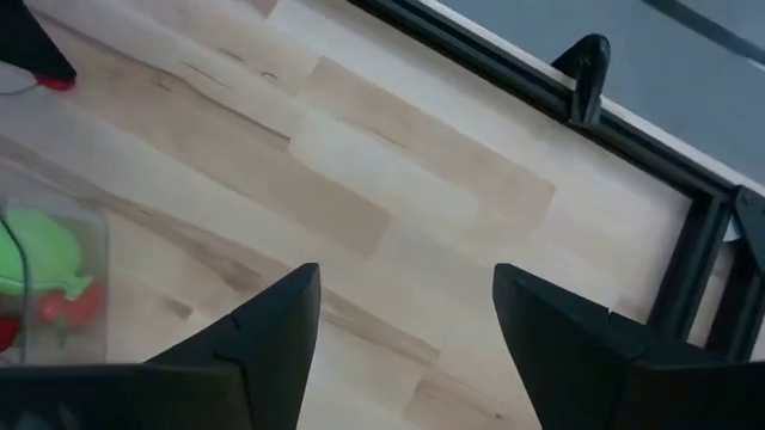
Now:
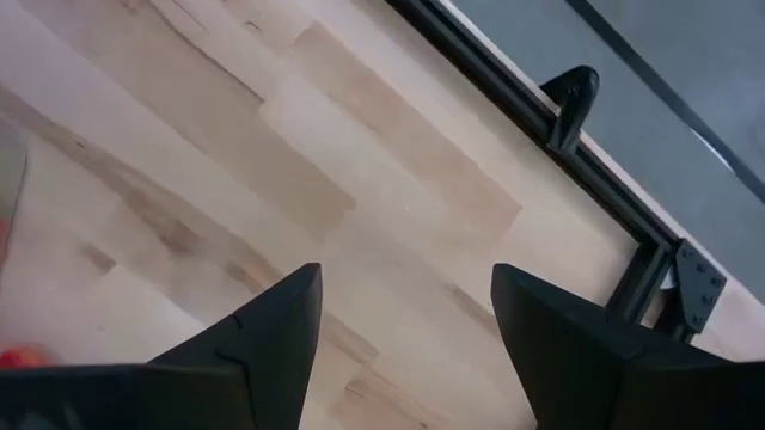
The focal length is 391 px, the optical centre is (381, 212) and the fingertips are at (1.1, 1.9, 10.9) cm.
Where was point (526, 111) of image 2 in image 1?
[541, 93]
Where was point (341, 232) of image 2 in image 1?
[384, 245]
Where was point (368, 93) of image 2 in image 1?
[384, 111]
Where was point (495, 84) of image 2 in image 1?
[505, 74]
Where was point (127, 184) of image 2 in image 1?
[191, 240]
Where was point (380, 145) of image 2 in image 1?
[404, 156]
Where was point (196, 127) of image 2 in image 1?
[237, 177]
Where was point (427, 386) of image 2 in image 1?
[495, 378]
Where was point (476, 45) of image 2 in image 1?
[479, 43]
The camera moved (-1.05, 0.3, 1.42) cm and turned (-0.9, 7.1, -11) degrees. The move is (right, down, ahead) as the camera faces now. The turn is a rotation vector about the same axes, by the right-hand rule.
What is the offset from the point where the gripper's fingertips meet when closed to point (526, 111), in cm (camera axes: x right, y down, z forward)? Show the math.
In image 1: (541, 93)
Lens distortion: small
Corrected for the turn = (541, 93) rotated by (0.9, -7.1, 11) degrees = (507, 119)
Shift in x = 507 - 526 = -19 px
Pixels from centre = 507 - 381 = 126 px
Depth = (focal length * move right - pixels from centre * move ahead) / shift = (391 * (-1.05) - 126 * 1.42) / (-19) = (-410.55 - 178.92) / (-19) = -589.47 / (-19) = 31.0 cm
Right of the camera = (x - centre x) * depth / focal length = (526 - 381) * 31.0 / 391 = 11.5 cm
Down from the camera = (y - centre y) * depth / focal length = (111 - 212) * 31.0 / 391 = -8.0 cm
Offset = (right, down, depth) - fingertips = (11.5, -8.0, 31.0) - (1.1, 1.9, 10.9) = (10.4, -9.9, 20.1) cm
If I closed now, would that point be between the fingertips? no
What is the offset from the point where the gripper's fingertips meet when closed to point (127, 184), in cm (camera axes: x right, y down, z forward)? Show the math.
In image 1: (191, 240)
Lens distortion: small
Corrected for the turn = (191, 240) rotated by (0.9, -7.1, 11) degrees = (126, 191)
Shift in y = 191 - 184 = 7 px, too small to triangulate
Estimated depth ~ 25.2 cm
Right of the camera ~ -16.6 cm
Down from the camera ~ -1.8 cm
Offset = (right, down, depth) - fingertips = (-16.6, -1.8, 25.2) - (1.1, 1.9, 10.9) = (-17.7, -3.7, 14.3) cm
If I closed now, would that point be between the fingertips? no
